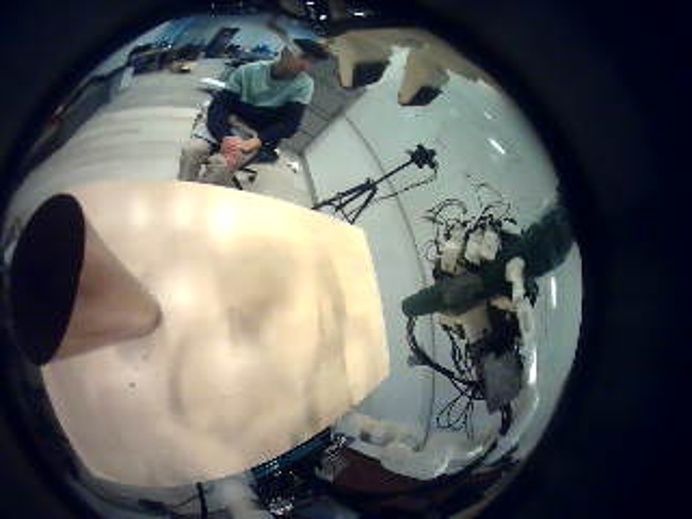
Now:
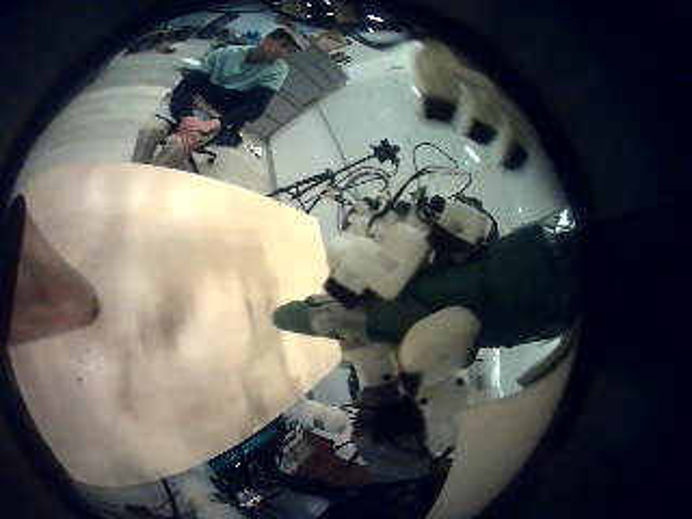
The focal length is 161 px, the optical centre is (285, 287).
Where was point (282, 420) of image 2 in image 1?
[328, 432]
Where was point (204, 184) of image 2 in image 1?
[257, 202]
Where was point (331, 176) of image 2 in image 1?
[372, 186]
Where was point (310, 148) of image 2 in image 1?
[346, 158]
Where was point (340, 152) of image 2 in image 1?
[377, 161]
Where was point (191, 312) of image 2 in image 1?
[251, 322]
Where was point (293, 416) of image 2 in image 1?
[339, 428]
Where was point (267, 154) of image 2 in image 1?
[303, 168]
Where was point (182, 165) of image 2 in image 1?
[228, 183]
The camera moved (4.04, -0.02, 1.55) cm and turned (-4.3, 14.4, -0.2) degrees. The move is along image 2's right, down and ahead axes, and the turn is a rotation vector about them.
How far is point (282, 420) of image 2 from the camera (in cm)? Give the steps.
In image 1: (328, 432)
Lens distortion: too large to triangulate
Depth by eye ≈ 49.8 cm
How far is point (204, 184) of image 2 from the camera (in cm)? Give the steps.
In image 1: (257, 202)
Lens distortion: too large to triangulate
Depth by eye ≈ 38.2 cm
